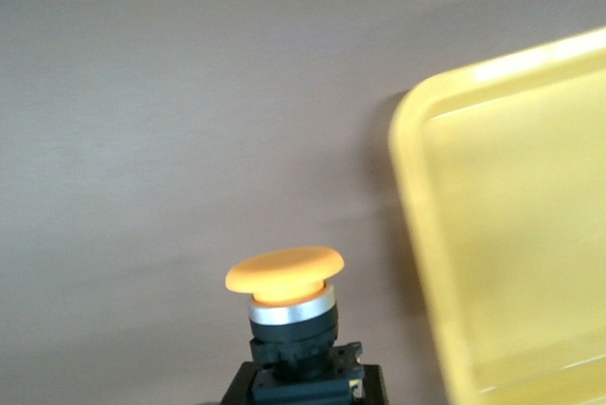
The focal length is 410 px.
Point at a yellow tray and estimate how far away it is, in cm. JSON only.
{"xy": [533, 155], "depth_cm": 28.3}
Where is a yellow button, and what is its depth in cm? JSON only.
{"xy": [287, 277], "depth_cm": 12.9}
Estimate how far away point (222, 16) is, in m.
0.249
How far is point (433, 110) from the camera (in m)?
0.256
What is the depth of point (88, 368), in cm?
29.3
